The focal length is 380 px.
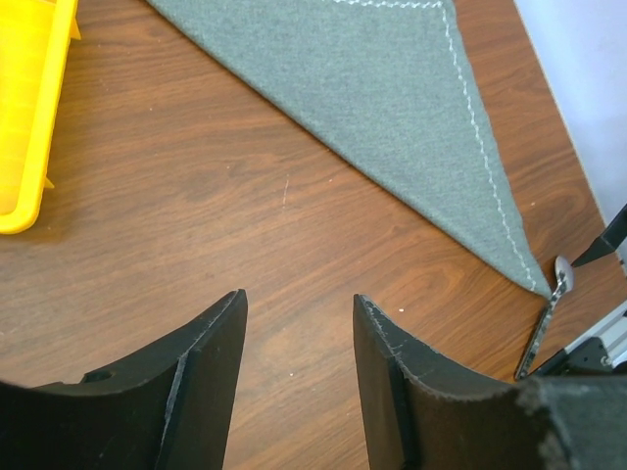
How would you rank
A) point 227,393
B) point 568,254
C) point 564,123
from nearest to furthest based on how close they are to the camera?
point 227,393 → point 568,254 → point 564,123

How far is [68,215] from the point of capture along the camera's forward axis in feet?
1.11

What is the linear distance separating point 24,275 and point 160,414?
1.111 ft

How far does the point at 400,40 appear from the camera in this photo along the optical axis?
0.52 m

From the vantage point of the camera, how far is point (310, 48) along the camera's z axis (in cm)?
46.4

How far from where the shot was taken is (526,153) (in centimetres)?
59.0

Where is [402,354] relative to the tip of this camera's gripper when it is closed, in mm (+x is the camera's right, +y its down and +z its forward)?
(27, 2, -62)

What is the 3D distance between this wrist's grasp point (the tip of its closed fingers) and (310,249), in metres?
0.28

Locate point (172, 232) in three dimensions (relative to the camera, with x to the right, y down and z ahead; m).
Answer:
(-0.143, -0.005, 0.372)

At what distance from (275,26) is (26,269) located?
365mm

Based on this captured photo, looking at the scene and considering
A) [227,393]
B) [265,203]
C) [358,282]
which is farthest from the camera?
[358,282]

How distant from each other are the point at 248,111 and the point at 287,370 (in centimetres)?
28.3

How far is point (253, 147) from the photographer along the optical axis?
1.373 feet

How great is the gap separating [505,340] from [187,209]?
43.7 cm

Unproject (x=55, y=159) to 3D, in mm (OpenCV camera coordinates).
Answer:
(-241, -72, 343)

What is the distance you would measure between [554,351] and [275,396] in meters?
0.41

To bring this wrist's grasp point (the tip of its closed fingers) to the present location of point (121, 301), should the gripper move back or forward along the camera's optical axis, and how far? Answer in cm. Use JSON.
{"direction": "forward", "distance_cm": 19.7}

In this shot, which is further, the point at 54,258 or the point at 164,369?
the point at 54,258

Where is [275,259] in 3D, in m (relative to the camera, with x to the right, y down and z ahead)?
(-0.047, 0.023, 0.407)

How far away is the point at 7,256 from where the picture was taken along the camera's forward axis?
31.7cm

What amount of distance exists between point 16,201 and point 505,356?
22.55 inches

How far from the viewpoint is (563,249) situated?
58.7 centimetres

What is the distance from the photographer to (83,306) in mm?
333

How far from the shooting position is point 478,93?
565 millimetres

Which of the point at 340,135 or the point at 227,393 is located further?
the point at 340,135

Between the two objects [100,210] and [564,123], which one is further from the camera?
[564,123]

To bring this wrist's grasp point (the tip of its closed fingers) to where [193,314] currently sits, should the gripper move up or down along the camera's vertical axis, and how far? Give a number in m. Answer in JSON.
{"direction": "down", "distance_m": 0.049}
